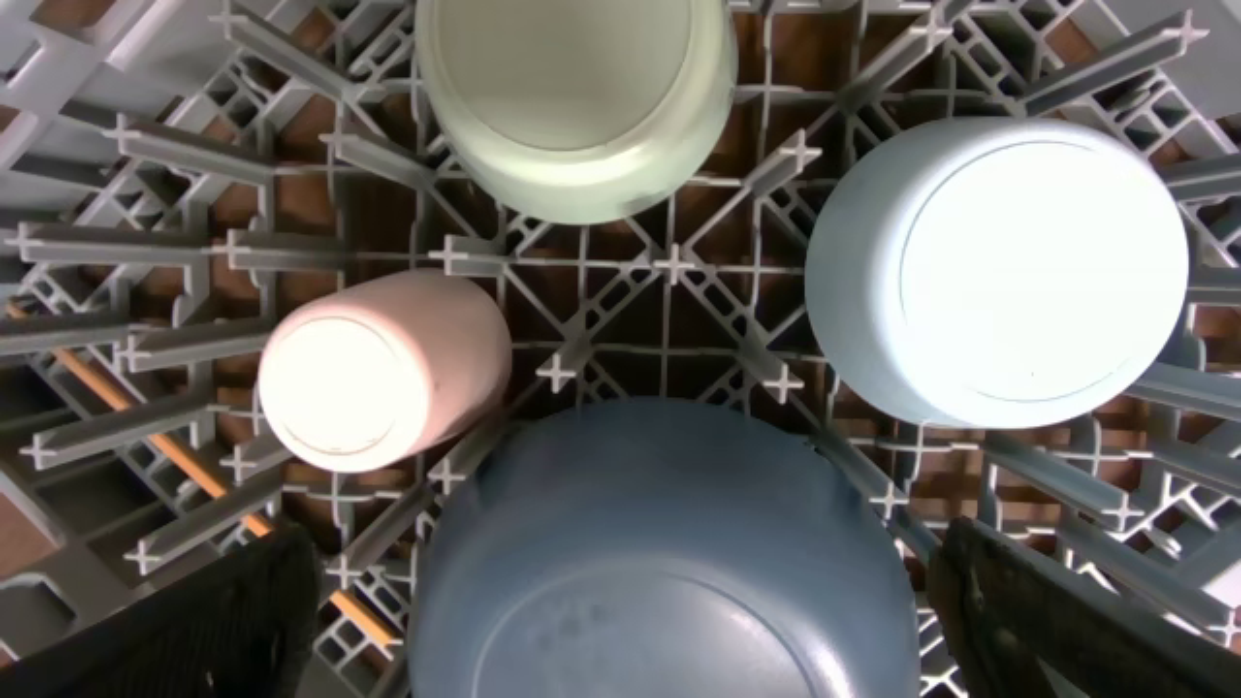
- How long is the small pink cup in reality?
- 97mm
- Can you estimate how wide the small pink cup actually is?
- 58mm
